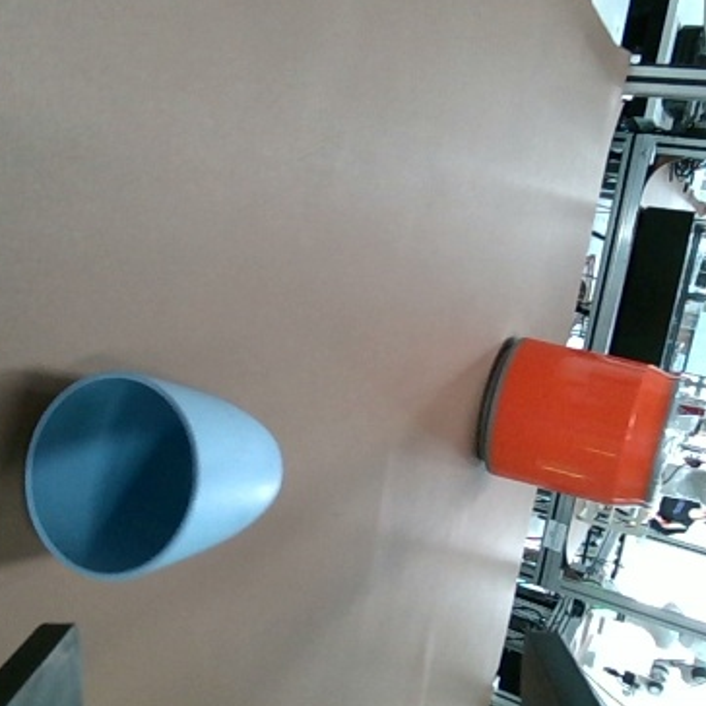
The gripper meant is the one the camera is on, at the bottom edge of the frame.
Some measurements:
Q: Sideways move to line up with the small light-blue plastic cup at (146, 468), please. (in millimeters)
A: The lateral offset of the small light-blue plastic cup at (146, 468) from the gripper fingertips is 81 millimeters to the left.
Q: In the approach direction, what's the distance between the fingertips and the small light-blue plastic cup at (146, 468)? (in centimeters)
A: For the fingertips to be even with the small light-blue plastic cup at (146, 468), the arm must advance 17.5 centimeters.
